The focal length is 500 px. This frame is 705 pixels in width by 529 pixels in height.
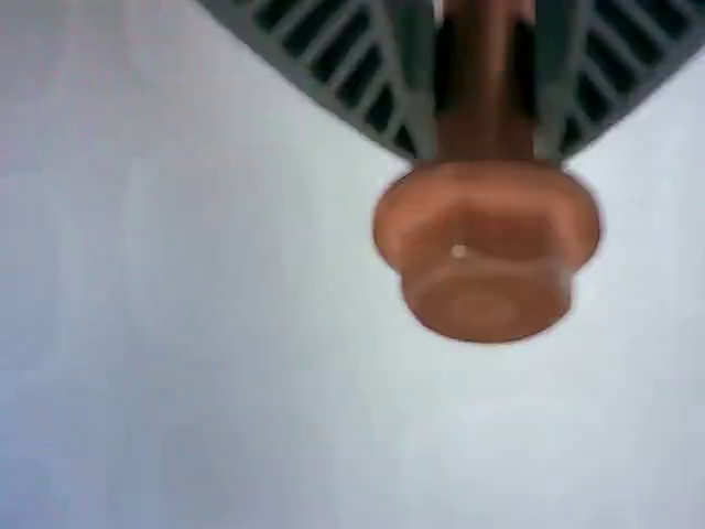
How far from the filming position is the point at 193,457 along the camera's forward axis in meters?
0.275

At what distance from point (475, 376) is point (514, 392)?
2.5cm

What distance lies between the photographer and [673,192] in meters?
0.264

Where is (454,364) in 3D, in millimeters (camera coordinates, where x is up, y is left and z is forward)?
(-58, -62, 274)

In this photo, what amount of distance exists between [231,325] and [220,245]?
1.68 inches

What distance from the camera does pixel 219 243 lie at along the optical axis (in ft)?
0.830

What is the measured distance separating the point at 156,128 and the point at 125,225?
1.97 inches

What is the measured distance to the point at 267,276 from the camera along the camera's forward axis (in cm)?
25.8

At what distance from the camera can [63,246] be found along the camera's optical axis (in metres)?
0.248

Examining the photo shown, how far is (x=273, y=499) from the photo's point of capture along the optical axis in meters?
0.282

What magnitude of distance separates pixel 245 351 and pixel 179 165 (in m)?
0.100

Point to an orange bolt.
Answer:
[485, 248]

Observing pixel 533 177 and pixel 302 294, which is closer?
pixel 533 177

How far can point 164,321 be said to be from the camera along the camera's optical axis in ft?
0.848

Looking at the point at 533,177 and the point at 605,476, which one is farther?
the point at 605,476

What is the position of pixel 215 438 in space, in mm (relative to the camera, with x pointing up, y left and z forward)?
(-98, 68, 273)

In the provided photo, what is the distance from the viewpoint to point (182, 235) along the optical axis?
0.251 meters
